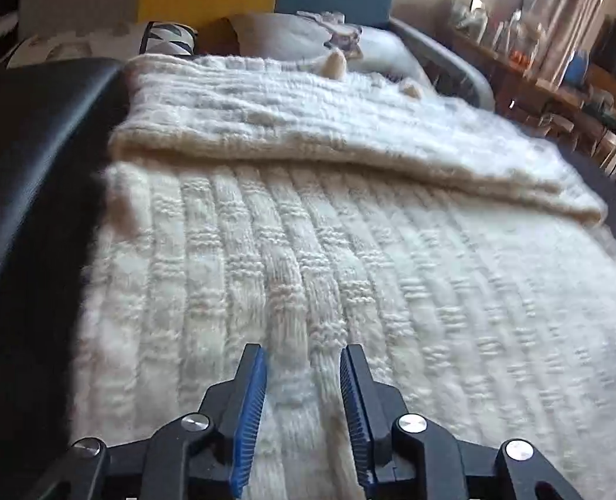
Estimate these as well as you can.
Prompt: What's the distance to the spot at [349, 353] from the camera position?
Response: 11.1 cm

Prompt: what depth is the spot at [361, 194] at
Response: 20.8 cm

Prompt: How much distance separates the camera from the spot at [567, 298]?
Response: 18.8 cm

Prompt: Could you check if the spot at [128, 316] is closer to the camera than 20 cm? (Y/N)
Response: Y

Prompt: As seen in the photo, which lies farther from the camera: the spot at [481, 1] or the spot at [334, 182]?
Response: the spot at [481, 1]

